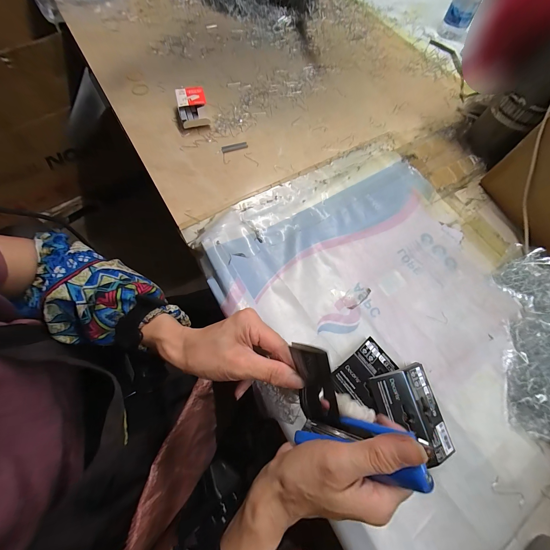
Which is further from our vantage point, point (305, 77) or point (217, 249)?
point (305, 77)

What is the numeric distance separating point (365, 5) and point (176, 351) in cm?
99.3

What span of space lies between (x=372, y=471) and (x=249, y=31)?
0.867 meters

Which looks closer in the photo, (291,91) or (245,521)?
(245,521)

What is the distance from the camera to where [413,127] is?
19.89 inches

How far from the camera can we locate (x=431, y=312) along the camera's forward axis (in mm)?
363

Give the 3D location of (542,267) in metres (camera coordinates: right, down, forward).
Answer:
(0.397, -0.011, 0.372)

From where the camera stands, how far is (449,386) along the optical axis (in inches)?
12.77

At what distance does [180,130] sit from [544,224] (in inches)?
24.78

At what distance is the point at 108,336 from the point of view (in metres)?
0.262

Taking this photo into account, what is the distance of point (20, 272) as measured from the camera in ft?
0.818

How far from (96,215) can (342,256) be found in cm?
112.5

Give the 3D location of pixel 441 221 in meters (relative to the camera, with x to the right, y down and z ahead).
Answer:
(0.283, -0.091, 0.424)

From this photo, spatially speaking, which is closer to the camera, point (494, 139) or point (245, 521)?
point (245, 521)

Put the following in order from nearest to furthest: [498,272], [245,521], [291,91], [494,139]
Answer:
1. [245,521]
2. [498,272]
3. [494,139]
4. [291,91]

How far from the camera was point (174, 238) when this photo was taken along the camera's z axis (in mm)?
1248

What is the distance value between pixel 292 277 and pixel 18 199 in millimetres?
1049

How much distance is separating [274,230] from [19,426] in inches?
13.68

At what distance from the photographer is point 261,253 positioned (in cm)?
38.3

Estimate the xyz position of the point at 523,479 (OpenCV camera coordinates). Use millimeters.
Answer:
(288, 238, 291)

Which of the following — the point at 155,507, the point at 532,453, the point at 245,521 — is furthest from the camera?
the point at 155,507

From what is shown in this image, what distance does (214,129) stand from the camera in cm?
47.6

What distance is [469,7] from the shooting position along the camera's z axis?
0.595m
